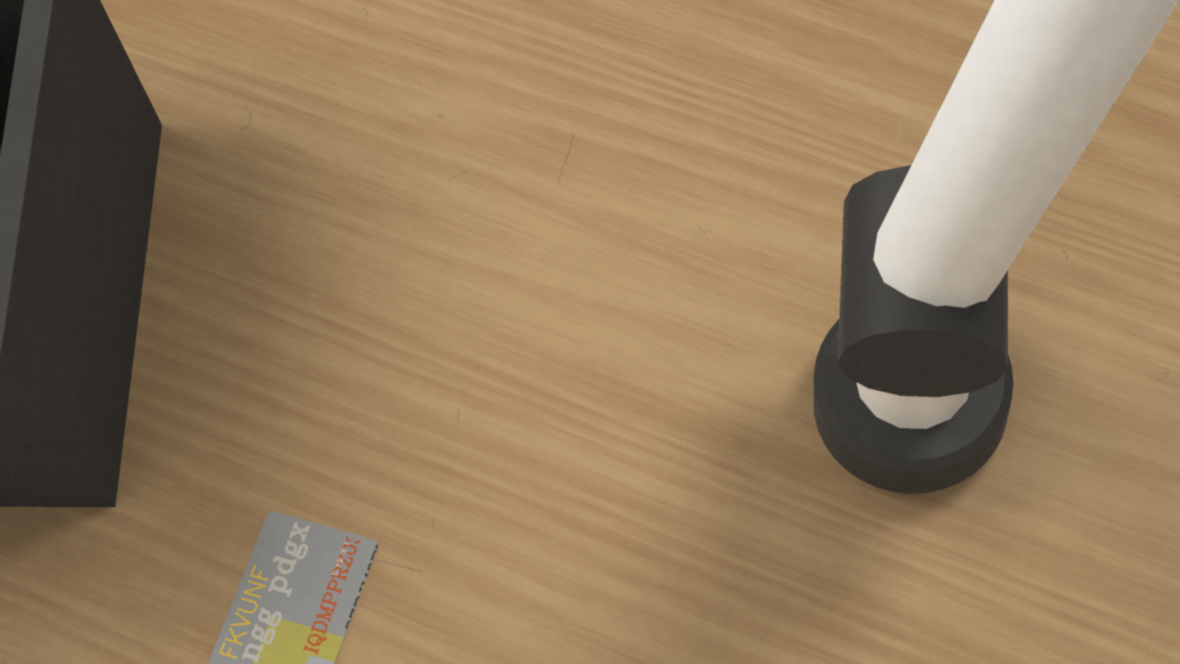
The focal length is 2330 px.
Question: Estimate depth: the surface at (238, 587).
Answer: around 104.2 centimeters

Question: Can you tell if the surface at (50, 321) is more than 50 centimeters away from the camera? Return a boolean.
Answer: true

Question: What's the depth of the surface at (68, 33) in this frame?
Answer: around 99.8 centimeters

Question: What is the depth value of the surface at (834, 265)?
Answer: around 108.5 centimeters

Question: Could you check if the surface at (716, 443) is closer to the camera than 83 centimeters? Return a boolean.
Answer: false

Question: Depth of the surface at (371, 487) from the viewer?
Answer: around 105.7 centimeters

